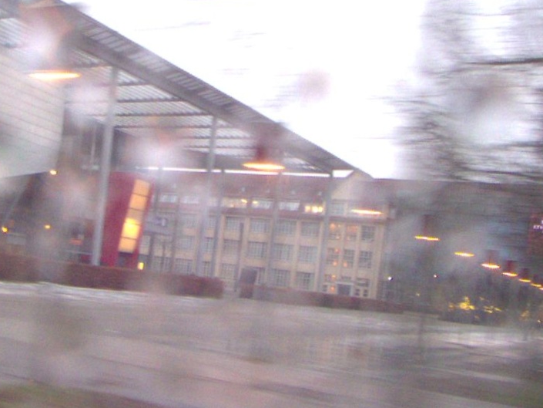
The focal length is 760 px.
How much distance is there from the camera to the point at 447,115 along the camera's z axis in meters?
5.26

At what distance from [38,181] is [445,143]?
5771 centimetres

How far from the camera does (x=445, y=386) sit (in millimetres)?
12395

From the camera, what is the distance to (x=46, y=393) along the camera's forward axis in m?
7.33

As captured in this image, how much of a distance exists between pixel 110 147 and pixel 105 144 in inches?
16.2

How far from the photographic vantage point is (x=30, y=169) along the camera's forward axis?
51.7m

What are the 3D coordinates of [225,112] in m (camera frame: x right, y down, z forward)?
(-0.38, -0.68, 6.06)

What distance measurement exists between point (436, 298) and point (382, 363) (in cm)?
1069

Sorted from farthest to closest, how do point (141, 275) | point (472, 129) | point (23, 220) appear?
1. point (23, 220)
2. point (141, 275)
3. point (472, 129)

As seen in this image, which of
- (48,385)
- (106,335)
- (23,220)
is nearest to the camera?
(48,385)

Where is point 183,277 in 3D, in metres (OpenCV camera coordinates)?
(-5.63, 4.46, 47.89)

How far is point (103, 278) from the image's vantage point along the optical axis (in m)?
40.4

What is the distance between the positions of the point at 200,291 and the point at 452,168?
45573 millimetres

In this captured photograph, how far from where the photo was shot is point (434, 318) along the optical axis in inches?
205

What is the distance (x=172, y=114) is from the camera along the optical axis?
6.26 metres

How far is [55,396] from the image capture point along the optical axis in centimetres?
721

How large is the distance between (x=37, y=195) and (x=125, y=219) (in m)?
18.9

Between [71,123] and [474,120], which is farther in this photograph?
[71,123]

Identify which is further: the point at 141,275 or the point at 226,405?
the point at 141,275

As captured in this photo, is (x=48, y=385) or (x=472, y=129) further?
(x=48, y=385)

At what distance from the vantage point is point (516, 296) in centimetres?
3963

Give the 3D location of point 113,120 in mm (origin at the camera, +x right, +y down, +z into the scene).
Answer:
(-12022, -6036, 57353)

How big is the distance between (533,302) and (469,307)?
1777 cm
